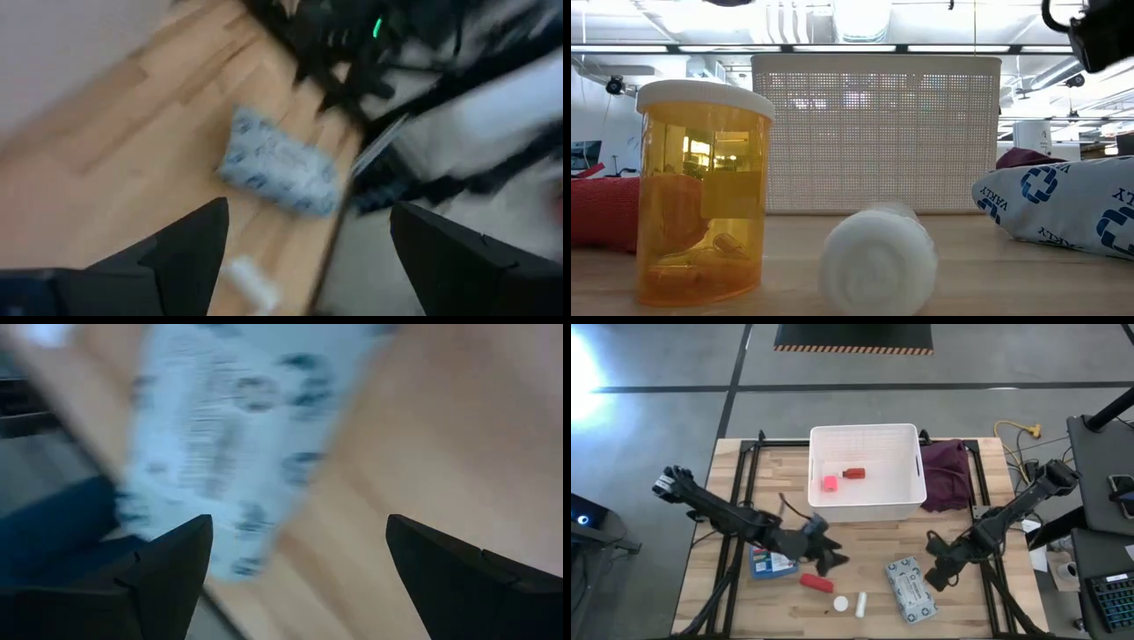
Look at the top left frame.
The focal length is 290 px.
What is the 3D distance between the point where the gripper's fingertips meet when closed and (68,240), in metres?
0.252

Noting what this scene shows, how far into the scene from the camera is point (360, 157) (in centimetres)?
60.9

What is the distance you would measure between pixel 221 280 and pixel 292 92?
0.355m

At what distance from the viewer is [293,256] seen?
409mm

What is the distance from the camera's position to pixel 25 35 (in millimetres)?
205

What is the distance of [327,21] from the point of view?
0.312 m

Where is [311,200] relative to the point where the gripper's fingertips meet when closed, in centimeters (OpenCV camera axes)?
(2.9, 3.6, 29.4)

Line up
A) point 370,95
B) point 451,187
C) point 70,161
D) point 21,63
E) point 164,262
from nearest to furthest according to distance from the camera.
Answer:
1. point 164,262
2. point 21,63
3. point 70,161
4. point 370,95
5. point 451,187

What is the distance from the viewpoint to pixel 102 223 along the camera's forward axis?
272 mm

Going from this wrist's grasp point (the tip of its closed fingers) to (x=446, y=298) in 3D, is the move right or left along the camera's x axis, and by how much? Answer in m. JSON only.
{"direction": "right", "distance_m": 0.033}

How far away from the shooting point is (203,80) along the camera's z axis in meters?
0.413

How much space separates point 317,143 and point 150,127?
299mm

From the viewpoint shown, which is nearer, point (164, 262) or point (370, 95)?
point (164, 262)

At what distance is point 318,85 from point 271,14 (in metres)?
0.168

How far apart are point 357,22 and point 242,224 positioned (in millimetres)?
283

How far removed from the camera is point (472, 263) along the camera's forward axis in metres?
0.066

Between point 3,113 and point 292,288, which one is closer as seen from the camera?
point 3,113

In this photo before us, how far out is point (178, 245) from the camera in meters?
0.068

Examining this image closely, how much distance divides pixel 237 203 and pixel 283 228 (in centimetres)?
8.2

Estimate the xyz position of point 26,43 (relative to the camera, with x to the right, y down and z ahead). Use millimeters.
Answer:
(-191, -87, 210)

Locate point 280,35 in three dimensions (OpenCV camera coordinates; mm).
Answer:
(-7, -249, 564)

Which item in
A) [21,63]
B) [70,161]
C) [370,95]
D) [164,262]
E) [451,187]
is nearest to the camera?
[164,262]

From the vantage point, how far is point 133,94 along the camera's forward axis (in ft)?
1.101

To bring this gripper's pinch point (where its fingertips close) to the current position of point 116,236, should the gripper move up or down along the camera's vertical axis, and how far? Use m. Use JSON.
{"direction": "down", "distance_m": 0.055}

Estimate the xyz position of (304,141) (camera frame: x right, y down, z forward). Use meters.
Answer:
(0.038, -0.036, 0.518)

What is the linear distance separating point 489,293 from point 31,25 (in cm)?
29.5

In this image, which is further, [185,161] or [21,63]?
[185,161]
